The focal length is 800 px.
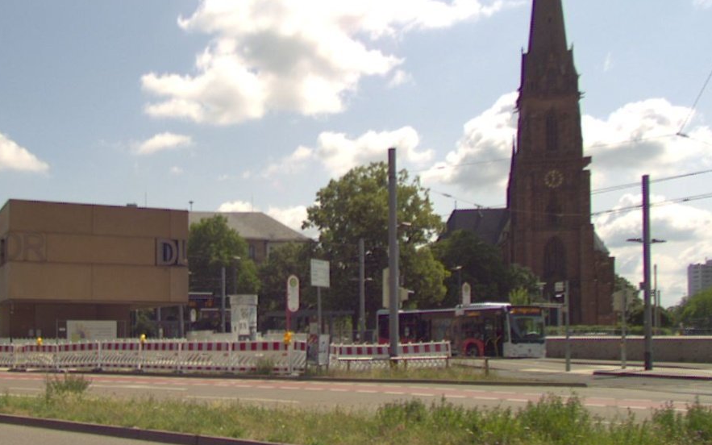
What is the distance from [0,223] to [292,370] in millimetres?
22374

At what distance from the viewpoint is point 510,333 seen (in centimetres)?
4215

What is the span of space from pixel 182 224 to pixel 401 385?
72.1 ft

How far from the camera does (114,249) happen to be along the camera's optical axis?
3842cm

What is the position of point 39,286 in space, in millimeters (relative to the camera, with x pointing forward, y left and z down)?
(36285, 14874, 2793)

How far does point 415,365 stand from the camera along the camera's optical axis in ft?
88.4

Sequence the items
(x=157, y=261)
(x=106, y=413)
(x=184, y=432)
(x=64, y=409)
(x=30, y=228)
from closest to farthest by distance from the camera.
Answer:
1. (x=184, y=432)
2. (x=106, y=413)
3. (x=64, y=409)
4. (x=30, y=228)
5. (x=157, y=261)

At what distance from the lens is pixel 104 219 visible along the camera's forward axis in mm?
38402

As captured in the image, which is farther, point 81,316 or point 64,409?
point 81,316

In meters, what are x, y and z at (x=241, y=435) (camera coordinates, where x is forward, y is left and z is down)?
(9.28, 1.33, 2.43)

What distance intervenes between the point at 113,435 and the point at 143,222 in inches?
1209

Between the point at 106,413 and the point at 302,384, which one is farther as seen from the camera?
the point at 302,384

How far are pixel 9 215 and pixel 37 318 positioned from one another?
6.15m

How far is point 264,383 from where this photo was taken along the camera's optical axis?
71.9 ft

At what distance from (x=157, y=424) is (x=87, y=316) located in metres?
33.0

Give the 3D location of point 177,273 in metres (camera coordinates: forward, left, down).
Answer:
(40.05, 8.95, 2.44)

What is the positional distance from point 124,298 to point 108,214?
4114 mm

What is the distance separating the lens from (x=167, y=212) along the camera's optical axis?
40190 millimetres

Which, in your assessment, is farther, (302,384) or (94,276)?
(94,276)

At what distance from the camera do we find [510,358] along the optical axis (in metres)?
42.0

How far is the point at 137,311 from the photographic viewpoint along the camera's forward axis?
4543 cm

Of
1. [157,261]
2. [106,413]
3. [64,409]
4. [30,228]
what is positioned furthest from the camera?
[157,261]

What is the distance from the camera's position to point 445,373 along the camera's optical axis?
1023 inches
